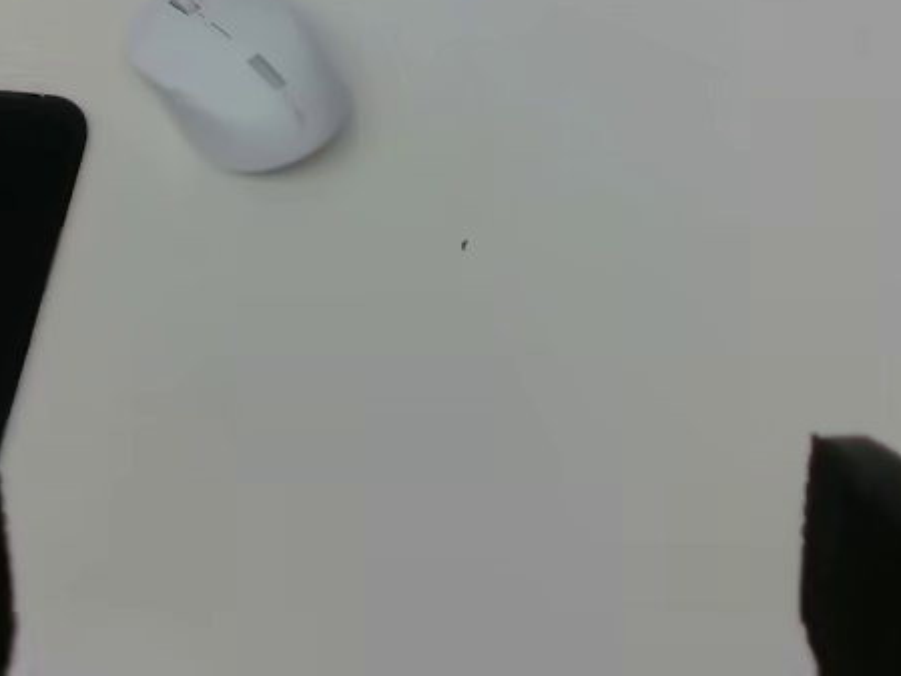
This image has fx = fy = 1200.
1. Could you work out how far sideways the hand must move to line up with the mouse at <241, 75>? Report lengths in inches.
For the mouse at <241, 75>: 1.8in to the left.
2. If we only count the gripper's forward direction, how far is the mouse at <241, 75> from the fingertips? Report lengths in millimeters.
Still 322mm.
